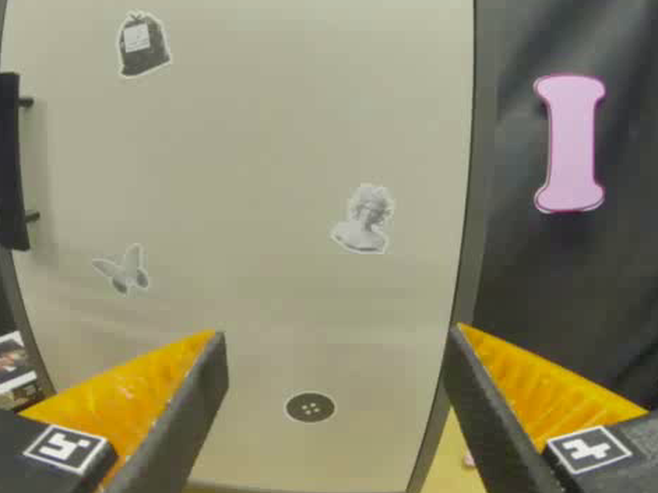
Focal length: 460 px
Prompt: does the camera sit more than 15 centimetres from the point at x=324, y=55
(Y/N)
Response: Y

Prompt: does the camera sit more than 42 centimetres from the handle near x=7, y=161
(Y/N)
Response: N

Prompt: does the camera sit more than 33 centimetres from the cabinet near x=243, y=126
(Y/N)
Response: N

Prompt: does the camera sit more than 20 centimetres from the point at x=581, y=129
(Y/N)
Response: Y

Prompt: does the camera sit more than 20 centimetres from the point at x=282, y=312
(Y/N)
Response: Y

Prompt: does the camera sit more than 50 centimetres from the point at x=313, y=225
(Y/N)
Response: N

